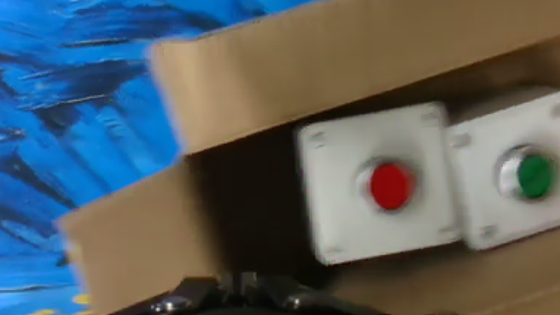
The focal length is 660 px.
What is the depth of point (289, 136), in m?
0.42
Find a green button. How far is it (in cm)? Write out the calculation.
Pixel: (535, 167)
Opposite edges: (536, 154), (536, 199)
Size in the image = 199 - 154 = 45 px
Real size: about 2.4 cm
Distance = focal length * real size / size in the image = 660 * 2.4 / 45 = 35.2 cm
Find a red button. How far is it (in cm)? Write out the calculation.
Pixel: (393, 182)
Opposite edges: (392, 164), (392, 210)
Size in the image = 210 - 164 = 46 px
Real size: about 2.3 cm
Distance = focal length * real size / size in the image = 660 * 2.3 / 46 = 33.0 cm
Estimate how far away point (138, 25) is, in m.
0.43
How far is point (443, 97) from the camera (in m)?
0.42
